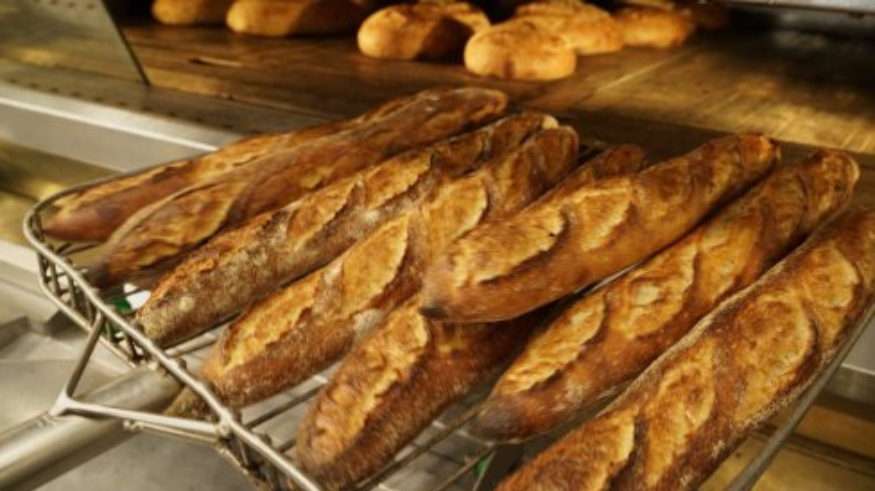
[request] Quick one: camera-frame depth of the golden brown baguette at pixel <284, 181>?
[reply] It's roughly 87.4 cm from the lens.
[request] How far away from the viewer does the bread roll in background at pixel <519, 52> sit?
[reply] 134.7 cm, roughly.
